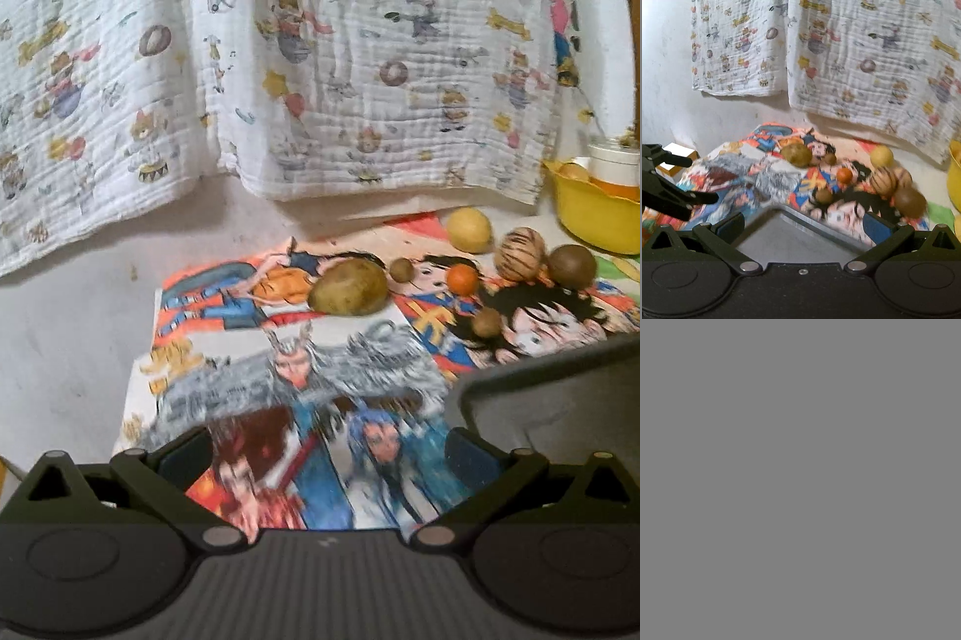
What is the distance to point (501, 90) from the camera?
0.36 m

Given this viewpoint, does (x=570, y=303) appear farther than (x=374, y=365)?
Yes

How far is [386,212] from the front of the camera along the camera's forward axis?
444mm

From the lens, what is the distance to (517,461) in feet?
0.29

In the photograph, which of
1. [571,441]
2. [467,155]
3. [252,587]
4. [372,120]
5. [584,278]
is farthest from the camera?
[467,155]

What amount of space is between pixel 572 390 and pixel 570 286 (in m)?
0.16

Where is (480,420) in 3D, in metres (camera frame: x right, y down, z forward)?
(0.110, 0.068, 0.227)

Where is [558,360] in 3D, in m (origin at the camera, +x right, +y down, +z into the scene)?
(0.187, 0.029, 0.241)

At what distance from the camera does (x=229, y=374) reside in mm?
285

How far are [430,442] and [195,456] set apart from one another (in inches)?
6.15

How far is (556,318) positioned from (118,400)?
62.3cm

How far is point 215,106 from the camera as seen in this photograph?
332 millimetres

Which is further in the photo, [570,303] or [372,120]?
[372,120]

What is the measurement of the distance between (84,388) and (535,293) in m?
0.65

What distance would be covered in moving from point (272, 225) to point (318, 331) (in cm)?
18.0

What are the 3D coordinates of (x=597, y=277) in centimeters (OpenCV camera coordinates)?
(33.8, -5.9, 35.0)

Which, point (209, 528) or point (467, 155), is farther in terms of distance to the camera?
point (467, 155)

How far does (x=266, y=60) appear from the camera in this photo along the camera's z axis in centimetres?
27.9

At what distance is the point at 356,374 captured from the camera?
10.93 inches

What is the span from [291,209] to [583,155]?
0.51 metres

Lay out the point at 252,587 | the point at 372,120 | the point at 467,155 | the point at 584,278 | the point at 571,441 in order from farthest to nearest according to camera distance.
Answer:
the point at 467,155
the point at 372,120
the point at 584,278
the point at 571,441
the point at 252,587

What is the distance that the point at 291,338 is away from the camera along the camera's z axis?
0.33m

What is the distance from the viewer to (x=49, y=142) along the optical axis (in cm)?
29.9
